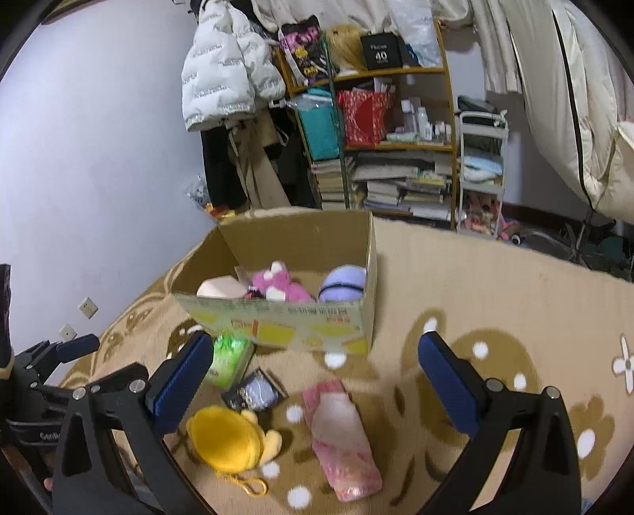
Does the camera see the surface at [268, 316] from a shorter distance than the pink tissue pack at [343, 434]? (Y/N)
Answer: N.
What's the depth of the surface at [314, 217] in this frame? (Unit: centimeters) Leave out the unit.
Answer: 32.4
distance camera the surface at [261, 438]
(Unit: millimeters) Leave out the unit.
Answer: 194
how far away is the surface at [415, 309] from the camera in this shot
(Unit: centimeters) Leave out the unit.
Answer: 30.3
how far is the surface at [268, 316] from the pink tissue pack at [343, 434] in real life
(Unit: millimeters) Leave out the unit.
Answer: 143
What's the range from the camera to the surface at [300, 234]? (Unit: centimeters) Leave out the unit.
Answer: 34.8
